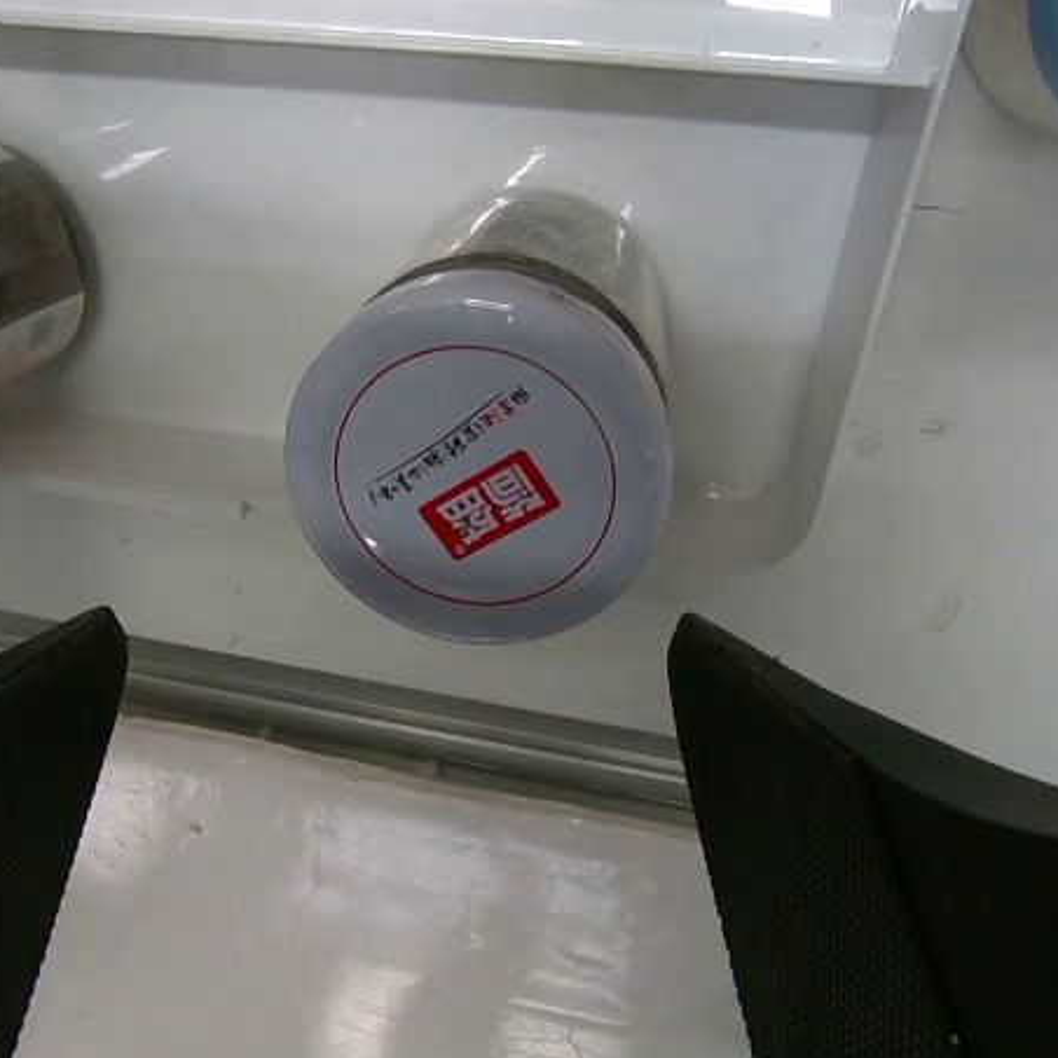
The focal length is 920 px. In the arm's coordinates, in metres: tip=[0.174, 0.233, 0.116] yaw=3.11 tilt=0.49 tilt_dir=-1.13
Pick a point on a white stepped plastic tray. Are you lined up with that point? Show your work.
White stepped plastic tray: at (253, 174)
Going straight down, the gripper lands at: (406, 613)
Gap right in the image ≈ -0.063 m
Gap up in the image ≈ 0.061 m
Image right, in the arm's axes = (cos(yaw), sin(yaw)) = (cos(3.11), sin(3.11)) = (-1.000, 0.032)
Image up, in the arm's axes = (-sin(yaw), cos(yaw)) = (-0.032, -1.000)
Move = gap right * image right + gap up * image up = -0.063 * (-1.000, 0.032) + 0.061 * (-0.032, -1.000) = (0.061, -0.063) m
Goal = tip + move = (0.174, 0.233) + (0.061, -0.063) = (0.235, 0.170) m
Distance to move = sqrt(0.061^2 + (-0.063)^2) = 0.088 m
Lined up (within 0.02 m)? 0.088 >= 0.02, so no
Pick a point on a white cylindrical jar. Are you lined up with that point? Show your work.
White cylindrical jar: at (483, 455)
Going straight down, the gripper lands at: (406, 613)
Gap right in the image ≈ 0.012 m
Gap up in the image ≈ 0.030 m
Image right, in the arm's axes = (cos(yaw), sin(yaw)) = (cos(3.11), sin(3.11)) = (-1.000, 0.032)
Image up, in the arm's axes = (-sin(yaw), cos(yaw)) = (-0.032, -1.000)
Move = gap right * image right + gap up * image up = 0.012 * (-1.000, 0.032) + 0.030 * (-0.032, -1.000) = (-0.013, -0.030) m
Goal = tip + move = (0.174, 0.233) + (-0.013, -0.030) = (0.161, 0.203) m
Distance to move = sqrt((-0.013)^2 + (-0.030)^2) = 0.033 m
Lined up (within 0.02 m)? 0.033 >= 0.02, so no
